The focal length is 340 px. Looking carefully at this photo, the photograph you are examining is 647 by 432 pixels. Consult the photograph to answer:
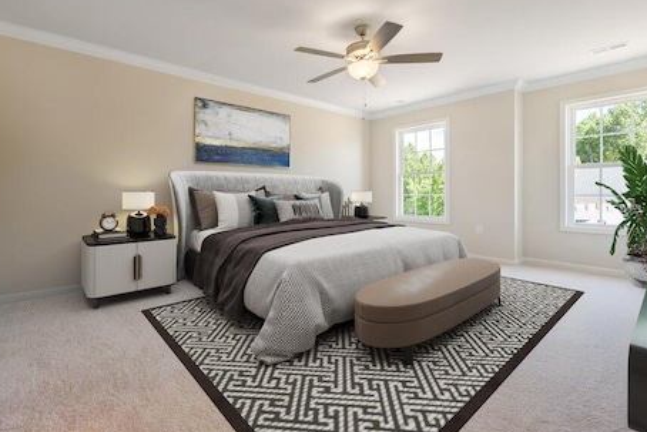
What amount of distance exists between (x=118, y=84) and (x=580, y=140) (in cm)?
582

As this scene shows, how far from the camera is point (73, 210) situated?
3322 mm

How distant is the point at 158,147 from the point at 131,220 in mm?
1042

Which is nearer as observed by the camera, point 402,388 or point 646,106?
point 402,388

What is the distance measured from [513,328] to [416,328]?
1.11 metres

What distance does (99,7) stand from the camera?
2.65 m

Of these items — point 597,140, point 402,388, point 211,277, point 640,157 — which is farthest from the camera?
point 597,140

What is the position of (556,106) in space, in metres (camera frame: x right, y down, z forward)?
(3.14, -1.52, 4.90)

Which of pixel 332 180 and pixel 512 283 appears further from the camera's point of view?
pixel 332 180

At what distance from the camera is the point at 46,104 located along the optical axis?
122 inches

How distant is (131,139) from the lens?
367 cm

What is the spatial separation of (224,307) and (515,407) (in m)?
1.99

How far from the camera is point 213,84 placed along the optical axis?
4332 millimetres

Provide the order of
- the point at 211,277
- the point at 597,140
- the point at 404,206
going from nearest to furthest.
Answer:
the point at 211,277 → the point at 597,140 → the point at 404,206

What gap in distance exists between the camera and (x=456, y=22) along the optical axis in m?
3.12

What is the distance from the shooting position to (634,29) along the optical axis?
11.2 ft

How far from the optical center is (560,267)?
4.95 meters

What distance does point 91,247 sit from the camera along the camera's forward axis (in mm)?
2916

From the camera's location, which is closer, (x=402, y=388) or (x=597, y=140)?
(x=402, y=388)

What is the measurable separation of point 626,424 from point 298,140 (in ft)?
15.1

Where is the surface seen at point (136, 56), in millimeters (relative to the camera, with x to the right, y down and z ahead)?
(-2125, -1803, 3612)

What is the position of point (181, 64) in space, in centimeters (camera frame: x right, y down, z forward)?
(-172, -183, 392)

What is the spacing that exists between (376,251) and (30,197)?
3.25 meters
